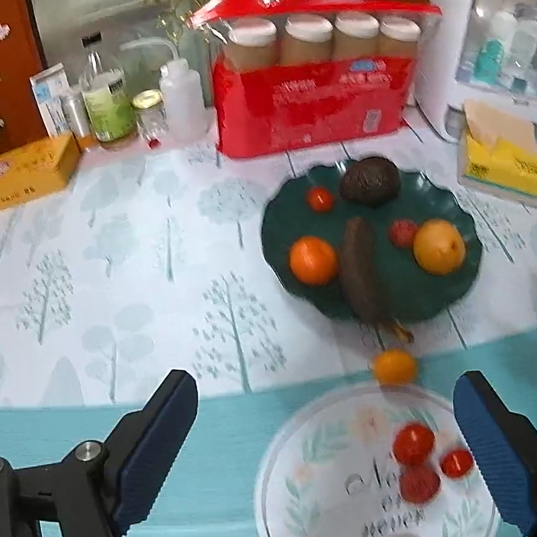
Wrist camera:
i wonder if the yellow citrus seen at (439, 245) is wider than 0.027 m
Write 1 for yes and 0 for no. 1
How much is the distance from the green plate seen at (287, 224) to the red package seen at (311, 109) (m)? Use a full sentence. The segment joining the green plate seen at (287, 224) and the red package seen at (311, 109) has a length of 0.170 m.
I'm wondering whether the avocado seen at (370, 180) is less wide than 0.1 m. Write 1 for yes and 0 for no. 1
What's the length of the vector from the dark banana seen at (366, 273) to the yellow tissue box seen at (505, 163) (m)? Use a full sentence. The real-world distance between the dark banana seen at (366, 273) and the yellow tissue box seen at (505, 163) is approximately 0.281 m.
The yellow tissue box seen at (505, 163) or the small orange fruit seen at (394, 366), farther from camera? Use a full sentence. Measured from the camera, the farther of the yellow tissue box seen at (505, 163) and the small orange fruit seen at (394, 366) is the yellow tissue box.
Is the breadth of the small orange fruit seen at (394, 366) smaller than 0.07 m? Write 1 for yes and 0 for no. 1
